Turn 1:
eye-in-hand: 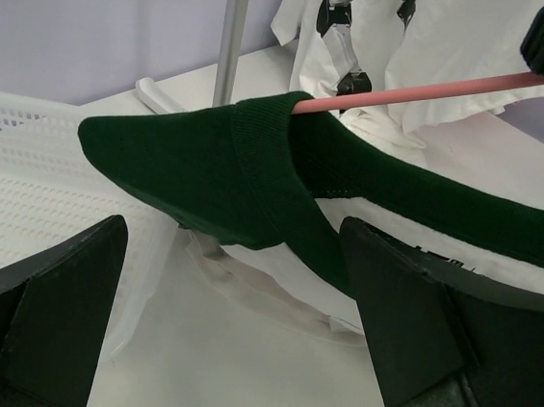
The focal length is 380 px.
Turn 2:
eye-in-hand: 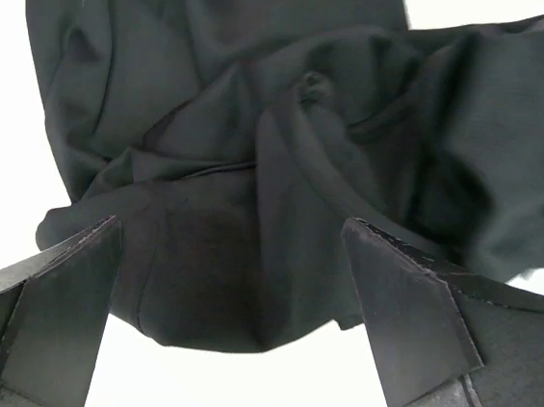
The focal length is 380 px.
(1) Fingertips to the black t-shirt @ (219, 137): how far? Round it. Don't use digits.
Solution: seven centimetres
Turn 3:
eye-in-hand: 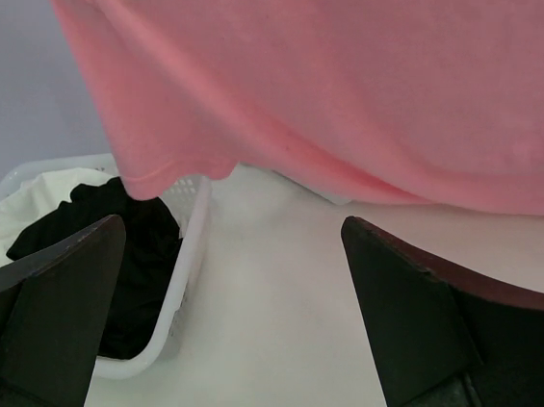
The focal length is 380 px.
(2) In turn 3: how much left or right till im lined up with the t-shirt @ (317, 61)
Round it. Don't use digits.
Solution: right five centimetres
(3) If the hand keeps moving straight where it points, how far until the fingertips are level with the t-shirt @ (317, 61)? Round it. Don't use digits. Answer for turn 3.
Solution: fourteen centimetres
